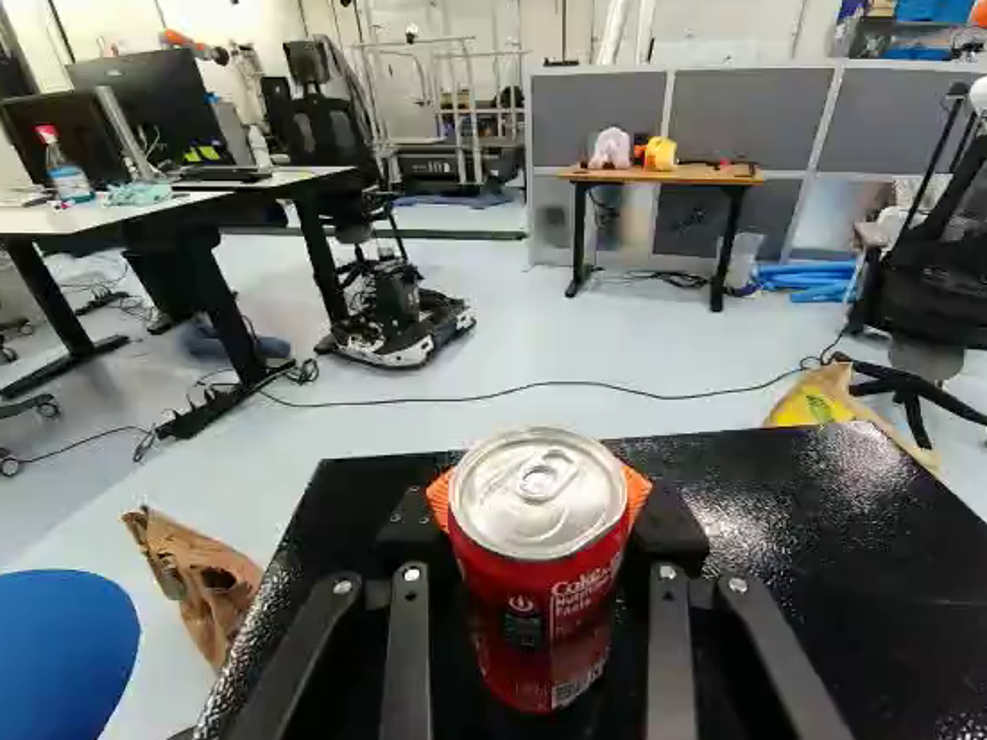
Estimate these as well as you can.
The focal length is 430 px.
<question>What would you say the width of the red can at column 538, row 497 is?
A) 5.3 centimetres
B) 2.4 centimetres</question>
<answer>A)</answer>
